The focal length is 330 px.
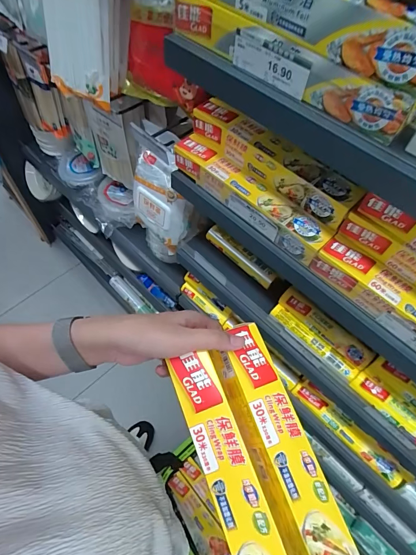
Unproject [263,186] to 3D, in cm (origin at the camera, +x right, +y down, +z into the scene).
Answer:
(8.9, -15.0, 55.3)

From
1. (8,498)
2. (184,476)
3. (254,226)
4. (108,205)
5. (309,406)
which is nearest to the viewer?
(8,498)

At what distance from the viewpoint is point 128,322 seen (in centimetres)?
35.2

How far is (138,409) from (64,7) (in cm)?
123.6

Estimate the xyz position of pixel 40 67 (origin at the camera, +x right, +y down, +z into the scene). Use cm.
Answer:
(-43.0, -53.6, 83.7)

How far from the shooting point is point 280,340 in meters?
0.730

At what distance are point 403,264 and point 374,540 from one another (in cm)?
101.6

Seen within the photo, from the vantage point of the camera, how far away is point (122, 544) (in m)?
0.290

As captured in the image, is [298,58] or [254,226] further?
[254,226]

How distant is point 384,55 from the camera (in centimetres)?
29.0

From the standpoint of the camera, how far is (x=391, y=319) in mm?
462

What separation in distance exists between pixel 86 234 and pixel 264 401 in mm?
1340

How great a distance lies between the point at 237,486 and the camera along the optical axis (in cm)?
31.3

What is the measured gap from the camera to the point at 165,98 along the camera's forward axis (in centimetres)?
62.5

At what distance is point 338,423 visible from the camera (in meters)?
0.821

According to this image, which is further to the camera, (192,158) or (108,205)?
(108,205)

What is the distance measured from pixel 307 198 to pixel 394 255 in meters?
0.146

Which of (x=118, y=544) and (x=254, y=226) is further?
(x=254, y=226)

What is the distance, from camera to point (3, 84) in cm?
110.1

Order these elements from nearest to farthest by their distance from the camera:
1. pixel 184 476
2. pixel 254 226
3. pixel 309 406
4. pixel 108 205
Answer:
1. pixel 254 226
2. pixel 309 406
3. pixel 184 476
4. pixel 108 205

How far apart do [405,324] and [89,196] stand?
1.001 meters

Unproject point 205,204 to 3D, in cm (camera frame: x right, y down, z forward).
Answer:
(-0.6, -13.4, 61.2)

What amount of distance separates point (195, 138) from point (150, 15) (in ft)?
0.650
